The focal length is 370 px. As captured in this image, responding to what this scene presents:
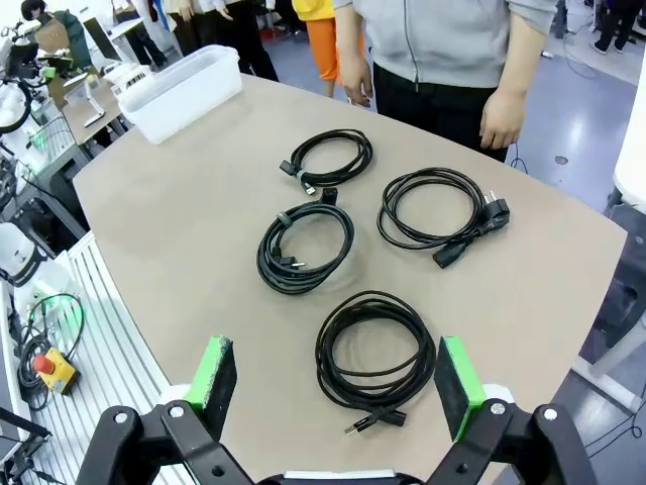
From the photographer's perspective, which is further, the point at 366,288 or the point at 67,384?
the point at 67,384

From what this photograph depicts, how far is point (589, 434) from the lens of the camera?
908 mm

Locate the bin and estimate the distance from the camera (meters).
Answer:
(182,91), 0.783 meters

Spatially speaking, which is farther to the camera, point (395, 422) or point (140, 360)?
point (140, 360)

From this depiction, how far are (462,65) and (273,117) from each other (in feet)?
1.409

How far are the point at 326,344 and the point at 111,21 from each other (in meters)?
4.553

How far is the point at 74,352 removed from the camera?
0.702 m

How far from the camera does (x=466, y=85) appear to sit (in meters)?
0.665

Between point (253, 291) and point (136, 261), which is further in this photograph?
point (136, 261)

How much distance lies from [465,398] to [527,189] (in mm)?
512

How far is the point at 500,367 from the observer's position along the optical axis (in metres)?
0.370

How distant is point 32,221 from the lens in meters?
1.871

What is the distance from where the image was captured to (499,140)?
606mm

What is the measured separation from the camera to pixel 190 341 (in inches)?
18.99

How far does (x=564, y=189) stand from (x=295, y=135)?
5.035 feet

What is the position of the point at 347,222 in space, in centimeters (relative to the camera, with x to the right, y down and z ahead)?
(3.0, -4.3, 49.8)

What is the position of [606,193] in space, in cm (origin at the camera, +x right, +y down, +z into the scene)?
(145.9, -31.6, 147.9)

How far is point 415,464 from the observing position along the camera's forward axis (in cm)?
32.9
